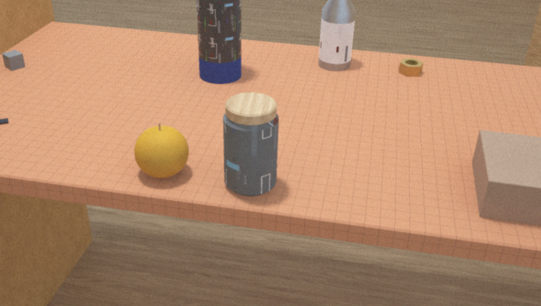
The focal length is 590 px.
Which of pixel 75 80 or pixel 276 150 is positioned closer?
pixel 276 150

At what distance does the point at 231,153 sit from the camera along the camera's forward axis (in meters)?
0.725

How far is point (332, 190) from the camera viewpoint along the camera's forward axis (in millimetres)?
771

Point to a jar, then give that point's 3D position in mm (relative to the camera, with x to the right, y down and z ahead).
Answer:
[250, 143], at (-24, -11, 708)

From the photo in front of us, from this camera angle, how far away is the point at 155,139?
0.751 m

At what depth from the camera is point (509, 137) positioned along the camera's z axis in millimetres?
793

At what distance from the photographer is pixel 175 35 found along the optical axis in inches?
48.91

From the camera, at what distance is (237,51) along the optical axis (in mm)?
1027

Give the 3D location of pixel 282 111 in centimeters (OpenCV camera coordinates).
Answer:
(2.0, -6.8, 96.0)

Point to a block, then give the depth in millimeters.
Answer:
[13,60], 1062 millimeters

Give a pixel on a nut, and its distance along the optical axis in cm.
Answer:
[411,67], 108.0 cm

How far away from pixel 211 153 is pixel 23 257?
685mm

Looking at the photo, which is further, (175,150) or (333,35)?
(333,35)

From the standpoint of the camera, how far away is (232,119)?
2.309 feet

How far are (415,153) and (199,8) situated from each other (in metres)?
0.429

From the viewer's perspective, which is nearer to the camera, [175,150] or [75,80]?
[175,150]

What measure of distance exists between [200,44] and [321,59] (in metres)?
0.233

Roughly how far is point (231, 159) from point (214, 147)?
0.431ft

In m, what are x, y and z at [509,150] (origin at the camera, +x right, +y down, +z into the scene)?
(0.308, -0.003, 0.763)

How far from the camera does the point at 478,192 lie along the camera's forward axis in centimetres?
76.0
